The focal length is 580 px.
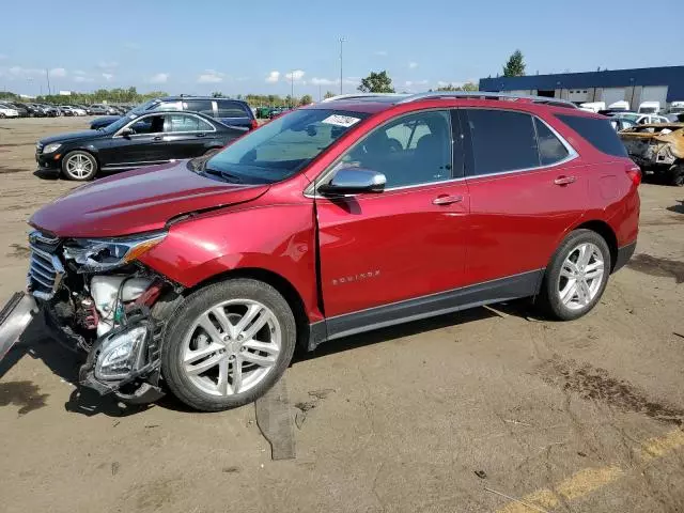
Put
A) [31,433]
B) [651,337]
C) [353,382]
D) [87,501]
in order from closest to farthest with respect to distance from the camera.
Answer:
[87,501] → [31,433] → [353,382] → [651,337]

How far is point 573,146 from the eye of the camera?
4781 mm

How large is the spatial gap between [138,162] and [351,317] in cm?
1039

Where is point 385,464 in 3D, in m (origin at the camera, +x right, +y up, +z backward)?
(0.23, -1.08, -3.00)

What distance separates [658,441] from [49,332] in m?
3.70

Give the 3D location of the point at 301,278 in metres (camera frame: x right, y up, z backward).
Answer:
(-0.25, -0.13, -3.53)

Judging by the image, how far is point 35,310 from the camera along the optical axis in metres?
3.71

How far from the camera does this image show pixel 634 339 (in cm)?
470

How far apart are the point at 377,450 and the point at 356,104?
2455 mm

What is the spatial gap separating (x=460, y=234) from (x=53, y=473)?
2.86 m

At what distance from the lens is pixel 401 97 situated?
165 inches

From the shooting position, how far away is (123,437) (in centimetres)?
320

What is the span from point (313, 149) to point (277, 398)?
1637 millimetres

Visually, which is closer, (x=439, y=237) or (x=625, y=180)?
(x=439, y=237)

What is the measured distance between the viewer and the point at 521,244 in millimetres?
4441

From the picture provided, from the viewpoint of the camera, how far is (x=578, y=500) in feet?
9.04

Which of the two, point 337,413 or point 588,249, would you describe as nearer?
point 337,413

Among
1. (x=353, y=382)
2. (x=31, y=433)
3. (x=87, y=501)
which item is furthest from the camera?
(x=353, y=382)

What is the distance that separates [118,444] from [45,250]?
1.25 metres

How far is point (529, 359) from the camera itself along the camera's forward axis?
4277mm

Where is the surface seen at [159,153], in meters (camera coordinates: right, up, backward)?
(-4.05, 2.29, -12.81)

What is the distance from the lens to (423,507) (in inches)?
106

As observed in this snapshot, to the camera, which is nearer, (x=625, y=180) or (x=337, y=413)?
(x=337, y=413)
